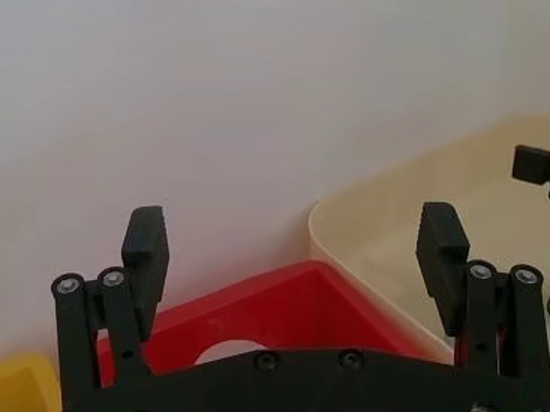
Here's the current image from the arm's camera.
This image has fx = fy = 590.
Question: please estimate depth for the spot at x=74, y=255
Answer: Looks like 359 millimeters.

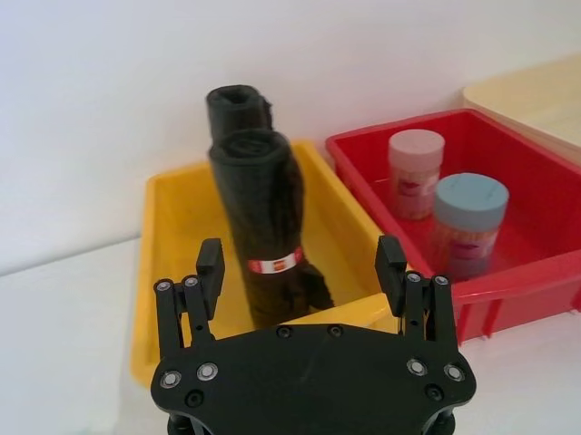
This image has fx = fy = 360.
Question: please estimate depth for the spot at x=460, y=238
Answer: Looks like 270 millimeters.

